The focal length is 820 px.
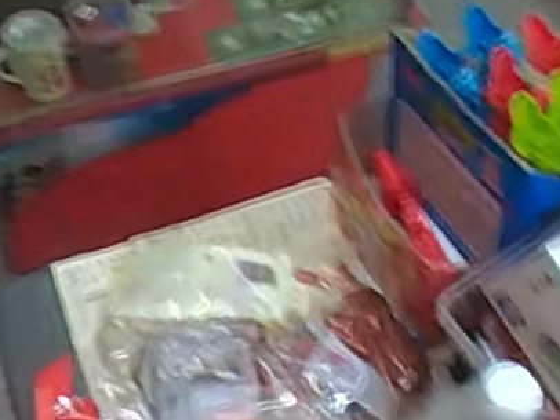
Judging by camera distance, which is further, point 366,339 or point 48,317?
point 48,317

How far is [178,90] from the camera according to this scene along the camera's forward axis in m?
1.154

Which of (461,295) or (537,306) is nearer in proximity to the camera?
(537,306)

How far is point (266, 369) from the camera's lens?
2.031ft

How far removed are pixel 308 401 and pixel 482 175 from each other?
0.225m

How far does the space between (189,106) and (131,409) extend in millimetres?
630

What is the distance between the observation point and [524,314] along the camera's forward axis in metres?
0.562

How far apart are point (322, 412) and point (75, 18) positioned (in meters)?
0.669

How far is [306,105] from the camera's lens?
3.847 feet

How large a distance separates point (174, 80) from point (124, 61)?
0.242 feet

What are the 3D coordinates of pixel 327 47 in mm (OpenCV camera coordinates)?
(68, -232, 1168)

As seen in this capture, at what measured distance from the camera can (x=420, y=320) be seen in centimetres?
67.2

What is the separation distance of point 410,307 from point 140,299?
0.216 m

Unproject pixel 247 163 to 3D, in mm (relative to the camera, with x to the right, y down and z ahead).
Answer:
(-47, -69, 1212)

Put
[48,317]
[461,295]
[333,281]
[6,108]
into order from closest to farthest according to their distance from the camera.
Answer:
[461,295], [333,281], [48,317], [6,108]

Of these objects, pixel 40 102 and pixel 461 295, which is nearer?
pixel 461 295

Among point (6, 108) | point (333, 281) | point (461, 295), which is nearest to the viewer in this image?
point (461, 295)

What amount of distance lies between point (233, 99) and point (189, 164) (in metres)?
0.114

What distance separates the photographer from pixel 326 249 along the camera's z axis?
2.572ft

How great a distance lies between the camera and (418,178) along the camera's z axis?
28.08 inches

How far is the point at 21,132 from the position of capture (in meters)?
1.116

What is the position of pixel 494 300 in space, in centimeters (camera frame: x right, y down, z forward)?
(15.3, 6.5, 58.4)

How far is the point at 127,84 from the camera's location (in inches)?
44.61
